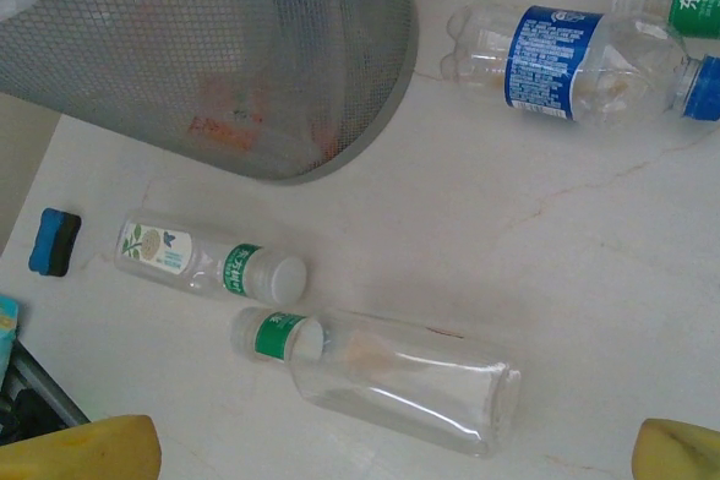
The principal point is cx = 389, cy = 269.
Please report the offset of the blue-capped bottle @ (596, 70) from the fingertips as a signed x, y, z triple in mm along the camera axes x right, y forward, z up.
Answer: (108, 157, 138)
